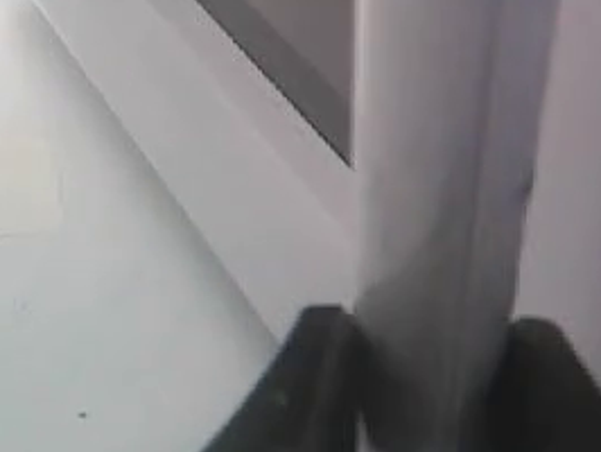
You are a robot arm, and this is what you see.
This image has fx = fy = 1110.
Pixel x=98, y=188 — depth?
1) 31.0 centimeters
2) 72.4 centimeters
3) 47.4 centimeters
1)
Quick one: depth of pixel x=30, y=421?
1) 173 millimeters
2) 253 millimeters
2)
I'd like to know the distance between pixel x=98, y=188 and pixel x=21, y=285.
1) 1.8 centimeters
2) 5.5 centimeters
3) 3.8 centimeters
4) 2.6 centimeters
3)
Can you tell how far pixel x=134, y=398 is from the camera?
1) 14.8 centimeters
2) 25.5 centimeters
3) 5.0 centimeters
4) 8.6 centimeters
2)
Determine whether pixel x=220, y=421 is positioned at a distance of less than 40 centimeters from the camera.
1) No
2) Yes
2)
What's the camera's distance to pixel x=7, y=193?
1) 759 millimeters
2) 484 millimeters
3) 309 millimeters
3)
